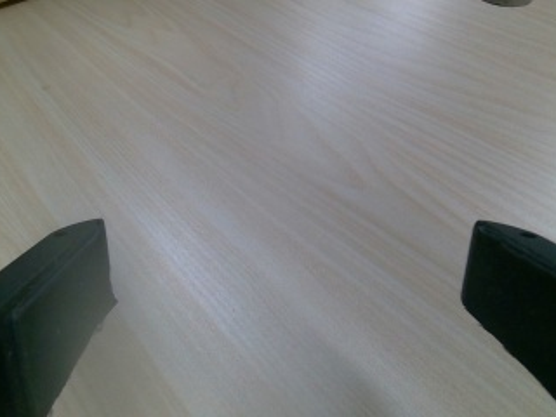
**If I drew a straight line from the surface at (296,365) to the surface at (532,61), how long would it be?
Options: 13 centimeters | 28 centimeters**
28 centimeters

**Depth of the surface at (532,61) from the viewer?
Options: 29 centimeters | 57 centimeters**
29 centimeters

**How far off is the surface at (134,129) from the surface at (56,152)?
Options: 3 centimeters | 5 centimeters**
5 centimeters

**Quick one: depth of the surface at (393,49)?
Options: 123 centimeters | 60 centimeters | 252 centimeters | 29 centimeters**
29 centimeters

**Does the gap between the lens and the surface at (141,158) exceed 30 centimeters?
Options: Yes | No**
No

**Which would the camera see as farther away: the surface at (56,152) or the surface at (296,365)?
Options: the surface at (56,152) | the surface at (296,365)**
the surface at (56,152)

